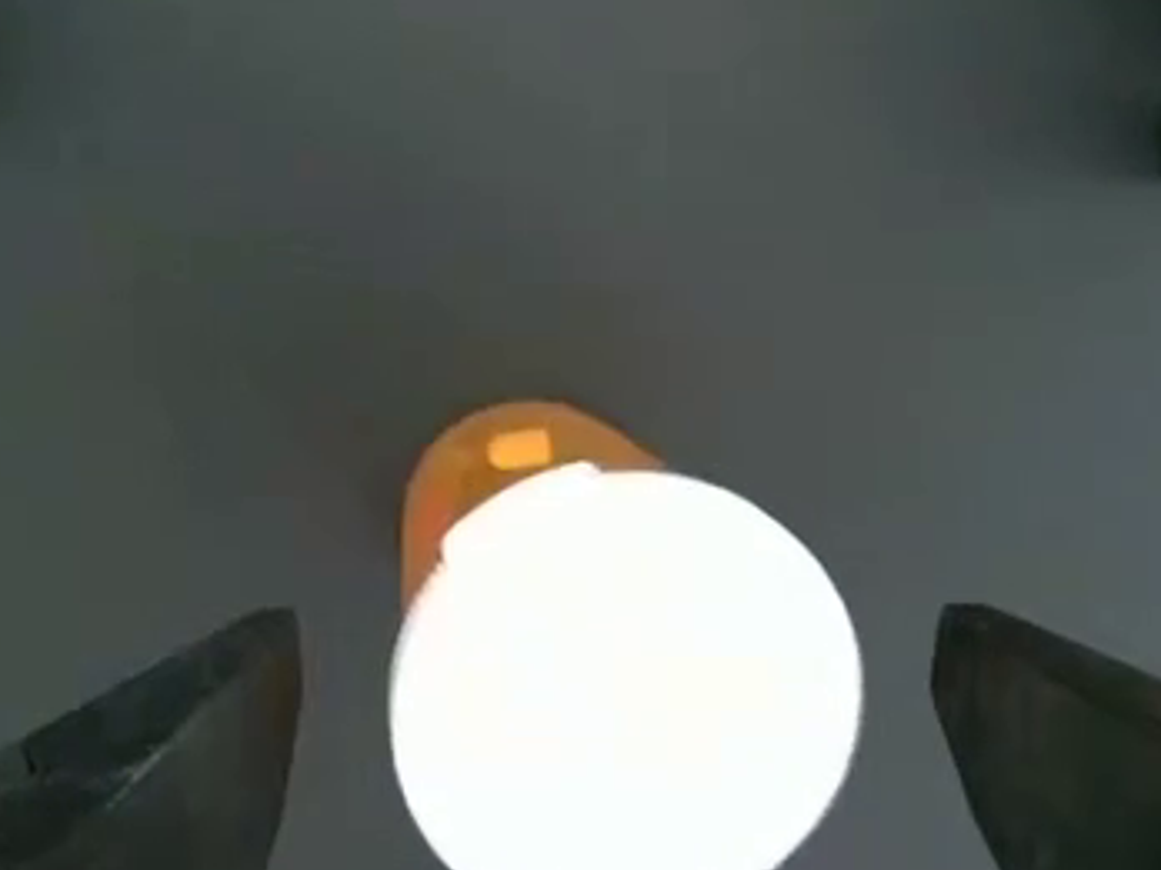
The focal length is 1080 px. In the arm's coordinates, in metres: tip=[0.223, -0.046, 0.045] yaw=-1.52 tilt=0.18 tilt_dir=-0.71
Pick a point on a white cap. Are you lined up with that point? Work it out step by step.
White cap: pixel (628, 658)
Going straight down, the gripper lands at: (616, 645)
Gap right in the image ≈ -0.002 m
Gap up in the image ≈ 0.004 m
Image right, in the arm's axes = (cos(yaw), sin(yaw)) = (cos(-1.52), sin(-1.52)) = (0.051, -0.999)
Image up, in the arm's axes = (-sin(yaw), cos(yaw)) = (0.999, 0.051)
Move = gap right × image right + gap up × image up = -0.002 × (0.051, -0.999) + 0.004 × (0.999, 0.051) = (0.004, 0.002) m
Goal = tip + move = (0.223, -0.046) + (0.004, 0.002) = (0.227, -0.044) m
Length of the move = √(0.004² + 0.002²) = 0.004 m
Lined up (within 0.02 m)? 0.004 < 0.02, so yes
